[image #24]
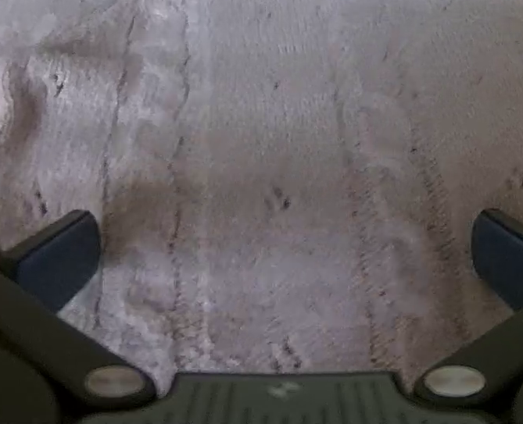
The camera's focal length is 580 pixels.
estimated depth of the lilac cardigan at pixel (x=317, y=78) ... 194mm
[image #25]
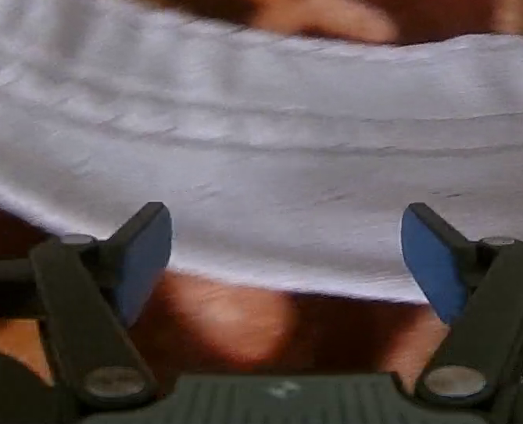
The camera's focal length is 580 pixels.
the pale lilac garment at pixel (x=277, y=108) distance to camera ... 249mm
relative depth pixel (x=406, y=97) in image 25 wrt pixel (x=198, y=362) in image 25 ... 71mm
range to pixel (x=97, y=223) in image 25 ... 205mm
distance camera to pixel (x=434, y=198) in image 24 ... 162mm
